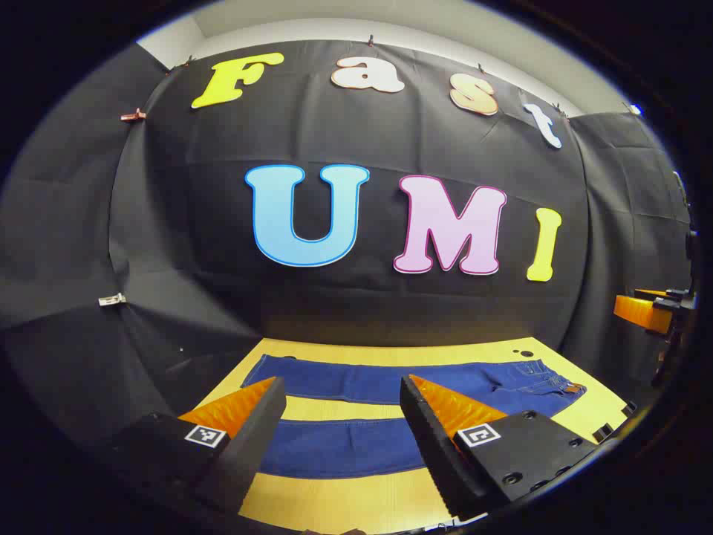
Input: What's the camera depth reading for pixel (180, 255)? (in cm) Return JSON.
Output: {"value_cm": 57.5}
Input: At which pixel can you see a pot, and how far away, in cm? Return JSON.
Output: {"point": null, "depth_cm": null}
